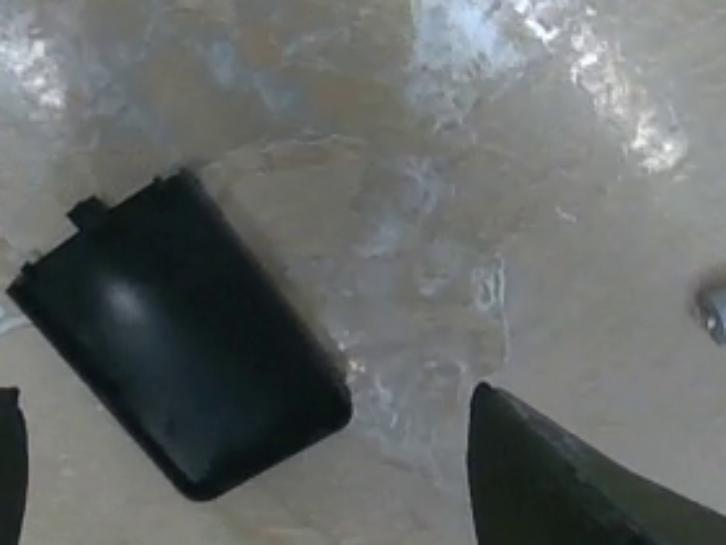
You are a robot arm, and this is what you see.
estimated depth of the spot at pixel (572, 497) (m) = 0.102
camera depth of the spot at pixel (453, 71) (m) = 0.172
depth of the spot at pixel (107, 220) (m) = 0.173
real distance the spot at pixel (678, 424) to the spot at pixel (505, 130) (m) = 0.070
